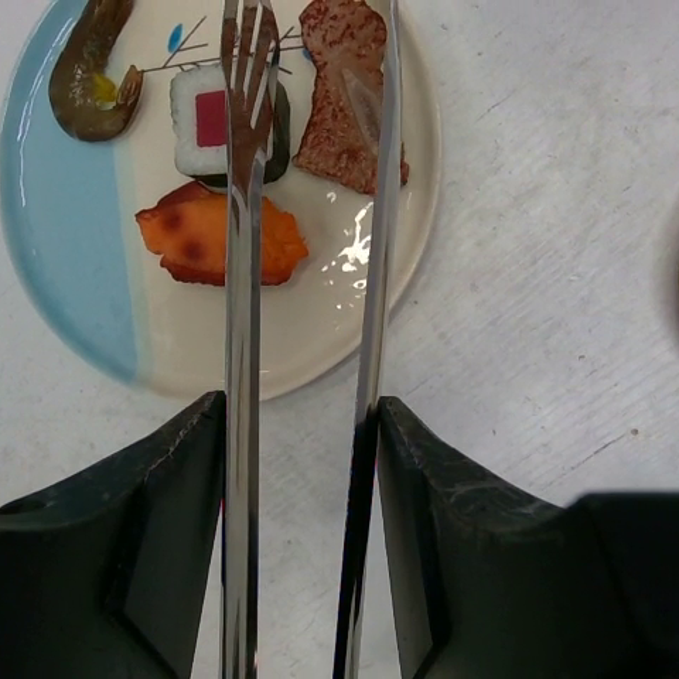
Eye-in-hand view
To get my fingers lined up with the plate at 149,328, which way and how far do I move sideways?
Left 3.0 inches.
To get my fingers lined up with the food at 343,34, which way and how far do I move sideways?
Right 0.5 inches.
Give the along-axis distance from the fingertip plane to the plate at 149,328.
3.4 inches.
What distance along the pointing axis separates the jaws from the food at 343,34?
5.8 inches.
